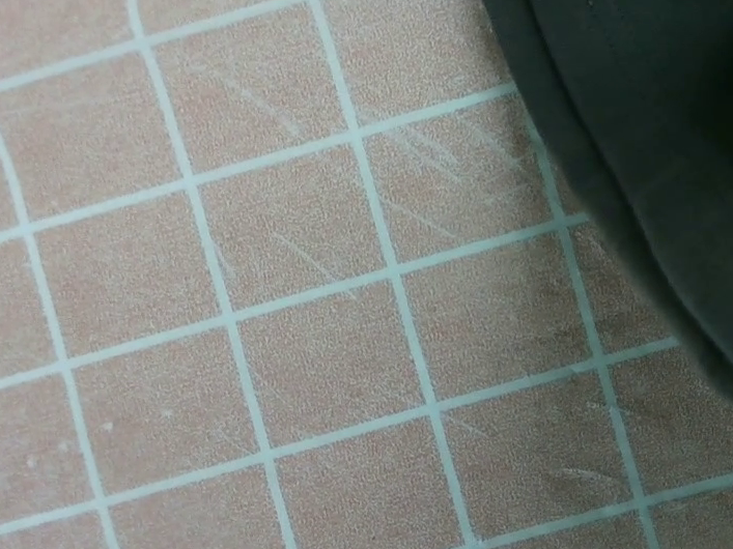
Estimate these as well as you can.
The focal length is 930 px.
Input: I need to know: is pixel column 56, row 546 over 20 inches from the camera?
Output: No.
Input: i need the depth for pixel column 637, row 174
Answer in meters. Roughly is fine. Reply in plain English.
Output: The range from the camera to pixel column 637, row 174 is 0.22 meters.
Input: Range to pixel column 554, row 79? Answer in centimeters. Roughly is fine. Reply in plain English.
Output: Pixel column 554, row 79 has a depth from the camera of 24 centimeters.
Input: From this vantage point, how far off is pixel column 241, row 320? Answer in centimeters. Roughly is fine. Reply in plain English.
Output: The estimated depth of pixel column 241, row 320 from the camera is 27 centimeters.
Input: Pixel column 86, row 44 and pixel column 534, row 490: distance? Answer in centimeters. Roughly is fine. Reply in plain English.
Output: The actual distance between pixel column 86, row 44 and pixel column 534, row 490 is close to 18 centimeters.
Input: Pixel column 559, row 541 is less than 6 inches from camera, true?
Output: No.
